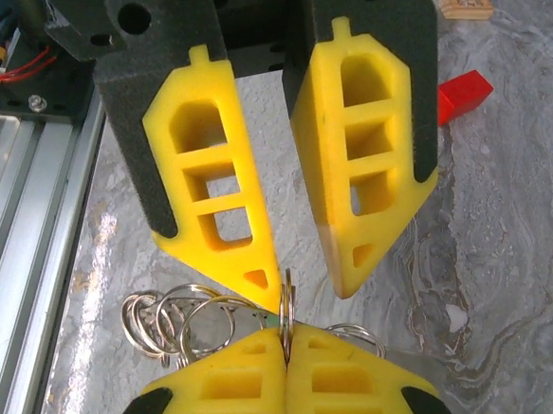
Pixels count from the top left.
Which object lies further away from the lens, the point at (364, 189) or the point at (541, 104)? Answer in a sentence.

The point at (541, 104) sits farther back.

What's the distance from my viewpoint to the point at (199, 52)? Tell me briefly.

Approximately 7.3 centimetres.

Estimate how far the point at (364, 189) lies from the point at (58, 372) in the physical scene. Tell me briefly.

About 24.1 centimetres apart.

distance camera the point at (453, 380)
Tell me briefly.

Around 26.9 centimetres.

